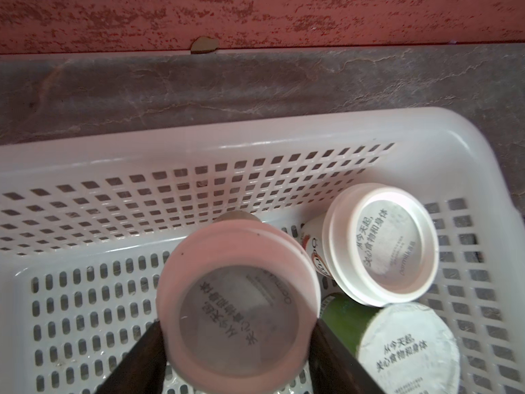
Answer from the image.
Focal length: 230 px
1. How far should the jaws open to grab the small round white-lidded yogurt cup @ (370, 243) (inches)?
2.7 inches
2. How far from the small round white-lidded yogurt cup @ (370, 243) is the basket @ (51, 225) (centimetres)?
19.3 centimetres
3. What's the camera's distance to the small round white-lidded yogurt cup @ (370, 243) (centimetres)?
14.7 centimetres
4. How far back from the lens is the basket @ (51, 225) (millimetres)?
132 millimetres
